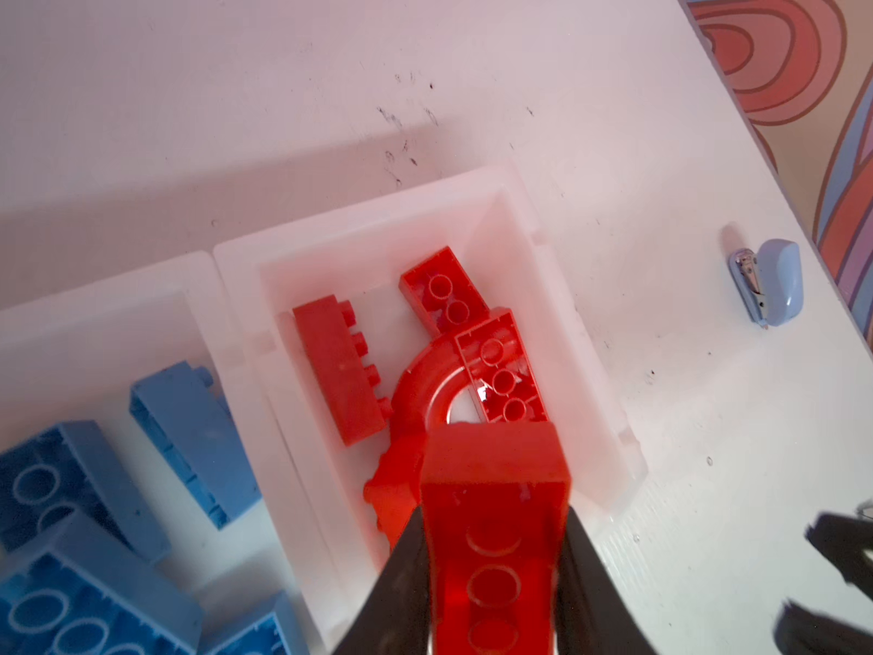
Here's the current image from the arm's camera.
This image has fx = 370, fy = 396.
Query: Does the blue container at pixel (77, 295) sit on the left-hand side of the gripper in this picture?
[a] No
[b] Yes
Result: b
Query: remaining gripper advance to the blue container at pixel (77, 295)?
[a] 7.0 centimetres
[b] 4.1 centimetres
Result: b
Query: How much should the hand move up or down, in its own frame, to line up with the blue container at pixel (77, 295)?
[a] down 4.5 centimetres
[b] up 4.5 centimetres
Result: b
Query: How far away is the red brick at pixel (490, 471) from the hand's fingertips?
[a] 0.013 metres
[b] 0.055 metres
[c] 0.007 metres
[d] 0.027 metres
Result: d
